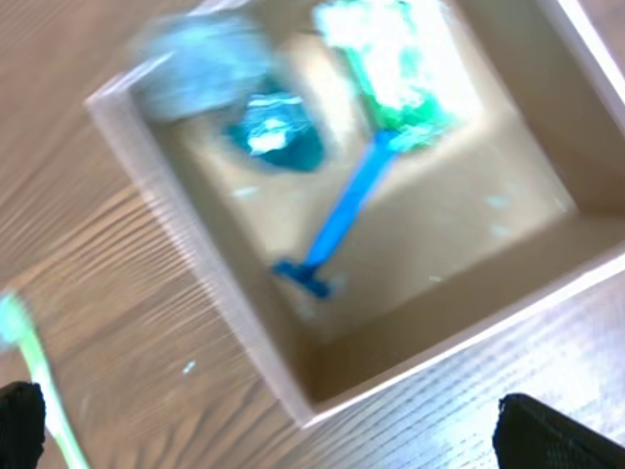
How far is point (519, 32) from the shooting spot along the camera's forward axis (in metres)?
0.236

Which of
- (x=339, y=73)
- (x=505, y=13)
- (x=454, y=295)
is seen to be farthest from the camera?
(x=339, y=73)

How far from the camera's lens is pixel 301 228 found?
314mm

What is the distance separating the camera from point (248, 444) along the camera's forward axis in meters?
0.336

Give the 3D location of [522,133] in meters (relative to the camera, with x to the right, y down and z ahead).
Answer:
(0.125, -0.060, 0.297)

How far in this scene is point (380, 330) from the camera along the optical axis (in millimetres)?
289

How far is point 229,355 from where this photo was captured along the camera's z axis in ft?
1.083

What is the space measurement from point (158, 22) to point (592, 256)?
285mm

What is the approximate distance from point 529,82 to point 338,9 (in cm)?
12.0

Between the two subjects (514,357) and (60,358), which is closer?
(514,357)

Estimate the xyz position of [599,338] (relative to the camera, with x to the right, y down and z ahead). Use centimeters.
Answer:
(17.6, 6.4, 30.8)

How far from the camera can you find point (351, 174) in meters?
0.306

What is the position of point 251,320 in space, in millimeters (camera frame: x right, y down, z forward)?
(-30, 42, 227)

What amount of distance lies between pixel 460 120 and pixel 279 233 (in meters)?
0.132

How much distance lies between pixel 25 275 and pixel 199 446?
183mm

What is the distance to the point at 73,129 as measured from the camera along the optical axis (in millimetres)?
320

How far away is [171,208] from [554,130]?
0.206 metres

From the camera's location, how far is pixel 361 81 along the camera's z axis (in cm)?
30.0

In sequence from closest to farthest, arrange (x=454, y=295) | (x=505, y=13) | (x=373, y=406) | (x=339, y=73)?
(x=505, y=13) → (x=454, y=295) → (x=339, y=73) → (x=373, y=406)

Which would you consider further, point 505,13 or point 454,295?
point 454,295

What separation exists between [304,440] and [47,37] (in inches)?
13.19

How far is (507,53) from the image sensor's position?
264 mm
